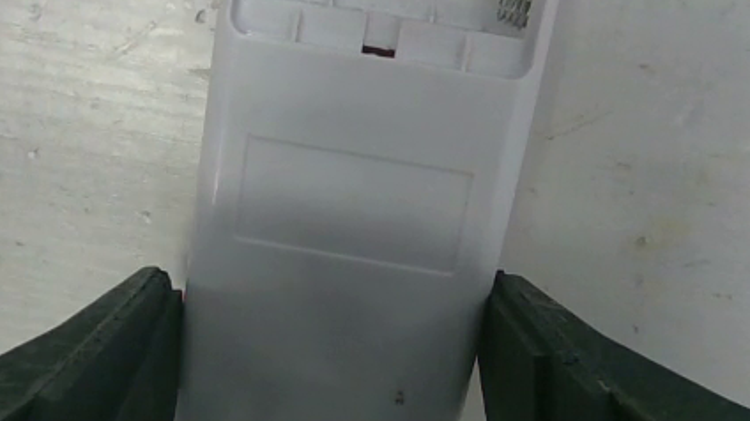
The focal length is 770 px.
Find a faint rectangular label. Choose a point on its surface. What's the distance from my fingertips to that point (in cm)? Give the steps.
Where the fingertips would meet: at (329, 286), depth ≈ 14.9 cm
Faint rectangular label: at (336, 202), depth ≈ 12.9 cm
Ahead = object depth - fingertip depth = 12.9 - 14.9 = -2.0 cm
Right of the fingertips ≈ 0.2 cm
Down from the fingertips ≈ -1.6 cm
Distance = sqrt(ahead^2 + right^2 + down^2) = sqrt((-2.0)^2 + 0.2^2 + (-1.6)^2) = 2.6 cm
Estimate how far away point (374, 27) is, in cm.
12.2
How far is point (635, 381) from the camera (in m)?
0.09
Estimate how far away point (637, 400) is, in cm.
8.4
